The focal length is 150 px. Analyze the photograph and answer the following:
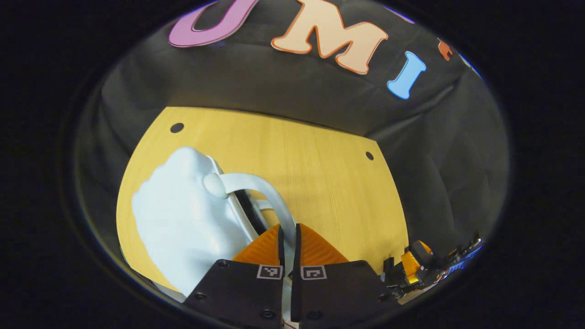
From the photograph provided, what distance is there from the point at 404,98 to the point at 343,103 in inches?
11.75

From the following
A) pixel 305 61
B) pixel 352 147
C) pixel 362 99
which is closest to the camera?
pixel 305 61

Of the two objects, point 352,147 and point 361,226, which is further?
point 352,147

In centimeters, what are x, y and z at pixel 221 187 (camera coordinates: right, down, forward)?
(-7.3, 2.4, 13.7)

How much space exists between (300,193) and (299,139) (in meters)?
0.241

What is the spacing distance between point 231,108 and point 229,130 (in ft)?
0.388

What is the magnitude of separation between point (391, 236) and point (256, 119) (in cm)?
72.8

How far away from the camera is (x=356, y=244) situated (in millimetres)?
353

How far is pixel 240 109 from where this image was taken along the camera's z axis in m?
0.510

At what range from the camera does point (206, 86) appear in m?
0.376

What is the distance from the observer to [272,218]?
325 mm

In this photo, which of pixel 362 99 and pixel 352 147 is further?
pixel 352 147

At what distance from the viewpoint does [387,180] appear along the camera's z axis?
1.964 ft

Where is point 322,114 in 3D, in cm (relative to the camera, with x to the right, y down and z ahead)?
(12.2, -23.6, 54.1)

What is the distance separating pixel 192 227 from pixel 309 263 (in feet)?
0.377

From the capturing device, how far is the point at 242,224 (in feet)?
0.444

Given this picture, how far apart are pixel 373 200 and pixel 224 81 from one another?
0.734m

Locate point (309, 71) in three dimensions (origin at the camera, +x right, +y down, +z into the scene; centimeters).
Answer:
(5.5, -34.2, 37.0)

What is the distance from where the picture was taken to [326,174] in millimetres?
492

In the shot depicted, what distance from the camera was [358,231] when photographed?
1.281 ft

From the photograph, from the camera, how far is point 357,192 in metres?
0.496

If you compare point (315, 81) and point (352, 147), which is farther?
point (352, 147)

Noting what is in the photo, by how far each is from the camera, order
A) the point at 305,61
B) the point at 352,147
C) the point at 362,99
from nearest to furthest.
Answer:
the point at 305,61, the point at 362,99, the point at 352,147
